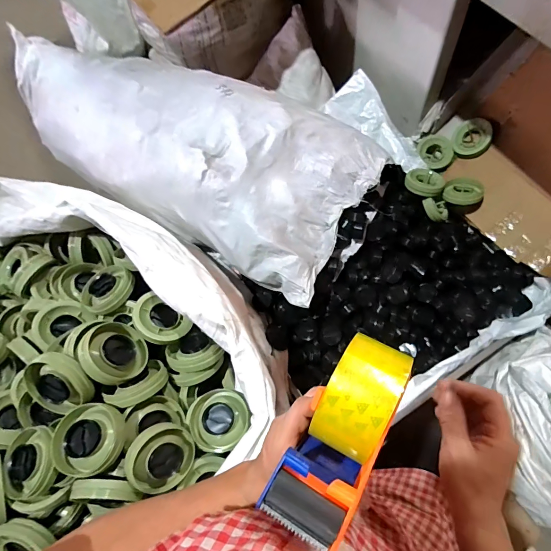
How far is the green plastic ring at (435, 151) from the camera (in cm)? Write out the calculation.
Edges: (418, 153), (454, 153)
Physical size ≈ 13.4 cm
Size in pixels = 454 - 418 = 36 px
Focal length ≈ 340 px
Depth = focal length × physical size / size in pixels = 340 × 13.4 / 36 = 126.6 cm
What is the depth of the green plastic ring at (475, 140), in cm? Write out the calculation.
Edges: (452, 138), (492, 138)
Physical size ≈ 14.7 cm
Size in pixels = 492 - 452 = 40 px
Depth = focal length × physical size / size in pixels = 340 × 14.7 / 40 = 125.0 cm
